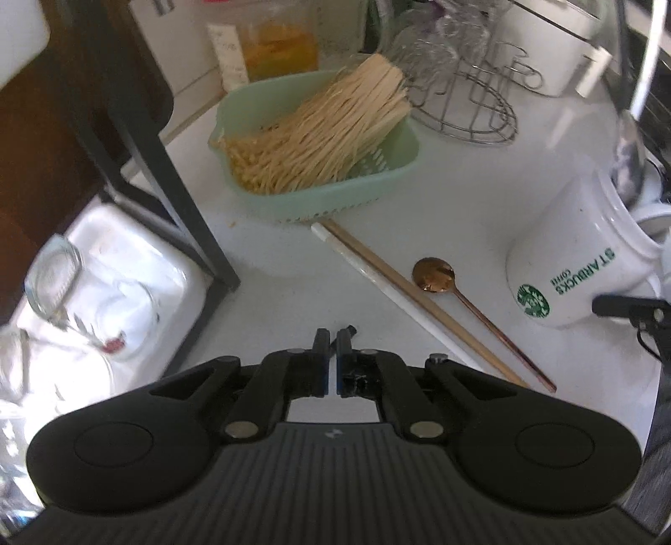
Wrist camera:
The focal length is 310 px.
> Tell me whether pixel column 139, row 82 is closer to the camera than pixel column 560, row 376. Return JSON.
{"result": true}
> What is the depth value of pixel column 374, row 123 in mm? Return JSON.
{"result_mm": 210}
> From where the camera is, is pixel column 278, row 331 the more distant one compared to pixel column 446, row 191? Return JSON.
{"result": false}
